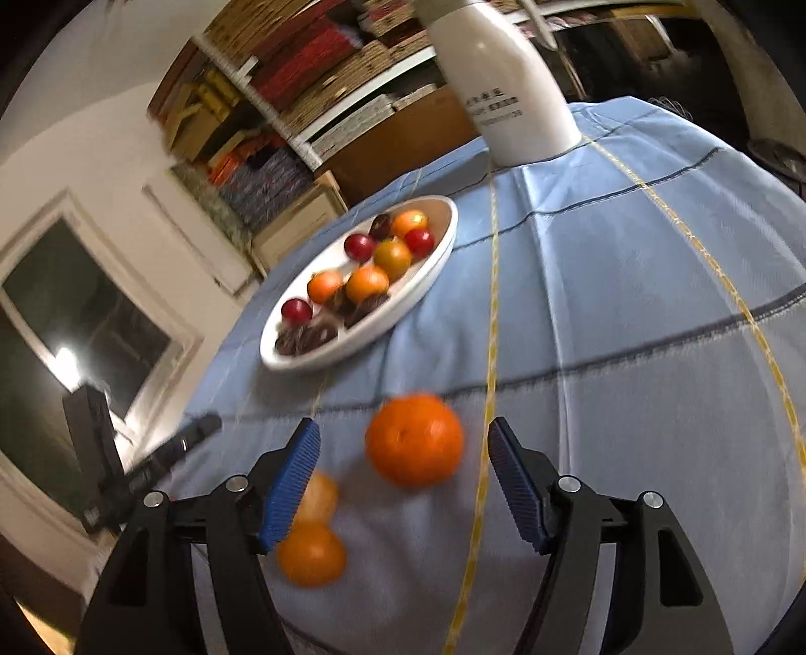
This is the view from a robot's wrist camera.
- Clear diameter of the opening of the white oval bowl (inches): 10
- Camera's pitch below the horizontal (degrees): 33
